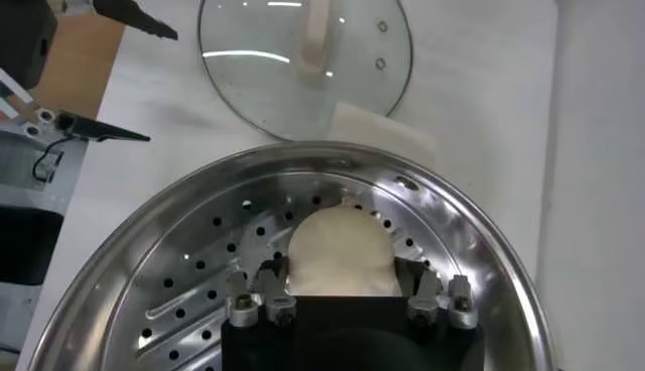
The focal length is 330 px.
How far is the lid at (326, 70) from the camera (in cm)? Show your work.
Physical span ≈ 26.5 cm
Opposite edges: (208, 70), (410, 70)
Span in pixels = 410 - 208 = 202 px
Depth = focal length * physical span / span in pixels = 330 * 26.5 / 202 = 43.3 cm
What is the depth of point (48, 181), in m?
0.816
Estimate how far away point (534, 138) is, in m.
0.482
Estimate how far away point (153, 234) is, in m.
0.232
